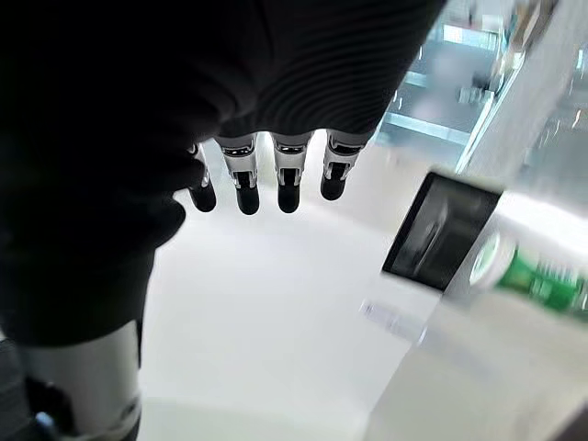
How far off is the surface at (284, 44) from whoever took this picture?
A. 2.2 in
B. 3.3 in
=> A.
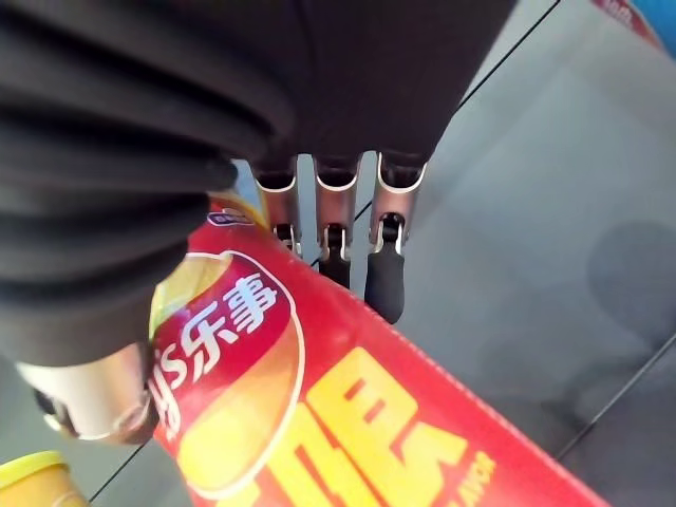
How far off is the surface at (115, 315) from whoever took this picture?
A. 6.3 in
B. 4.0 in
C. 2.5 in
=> C.
